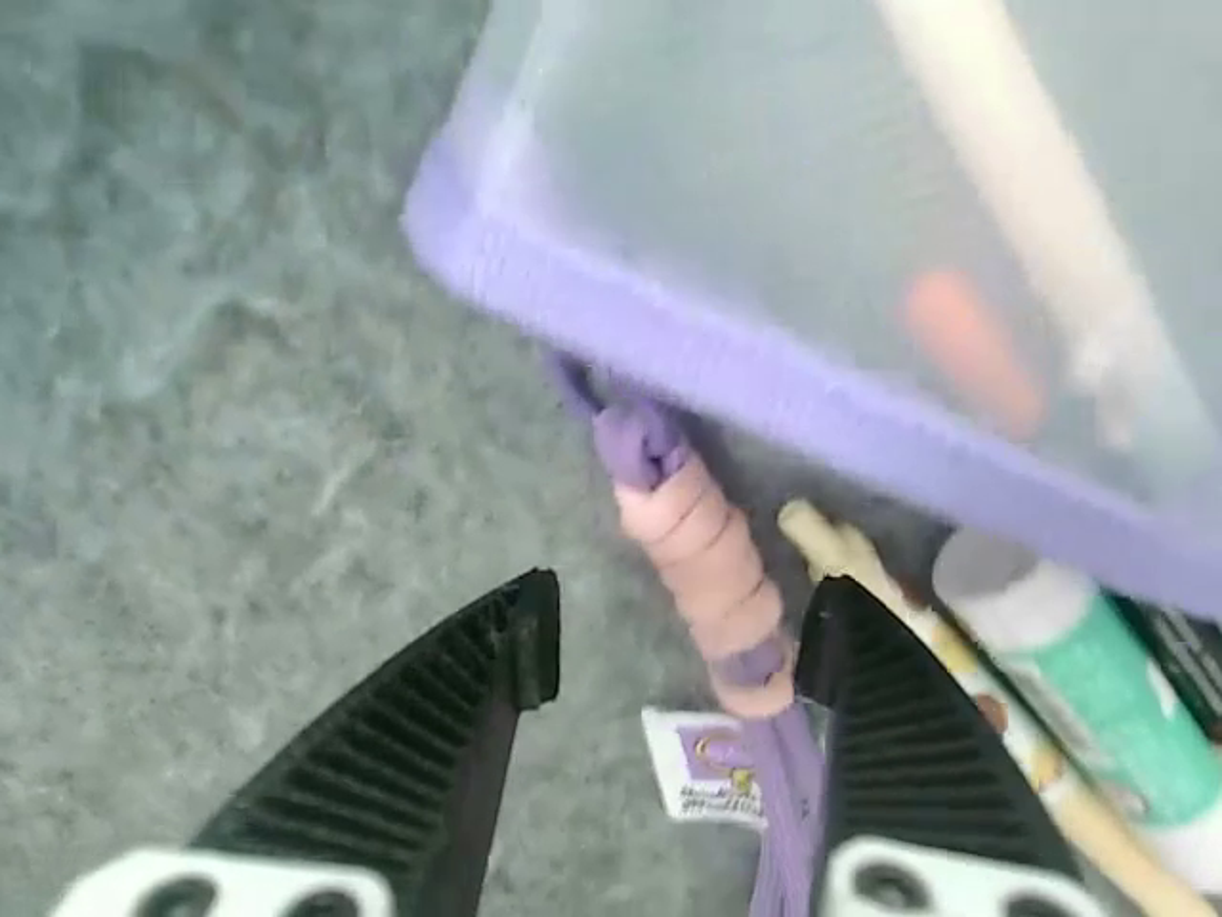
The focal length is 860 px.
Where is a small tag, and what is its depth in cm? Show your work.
Position in the image: (697, 749)
Endpoints: (659, 781), (750, 757)
Span in the image = √((750 - 659)² + (781 - 757)²) = 94 px
Actual span ≈ 1.8 cm
Distance from the camera = focal length × actual span / span in the image = 860 × 1.8 / 94 = 16.5 cm
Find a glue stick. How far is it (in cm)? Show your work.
Position in the image: (1041, 619)
Endpoints: (1058, 737), (1151, 660)
Span in the image = √((1151 - 1058)² + (737 - 660)²) = 121 px
Actual span ≈ 1.9 cm
Distance from the camera = focal length × actual span / span in the image = 860 × 1.9 / 121 = 13.5 cm
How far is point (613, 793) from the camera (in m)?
0.169
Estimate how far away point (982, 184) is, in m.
0.121
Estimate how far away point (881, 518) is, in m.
0.143
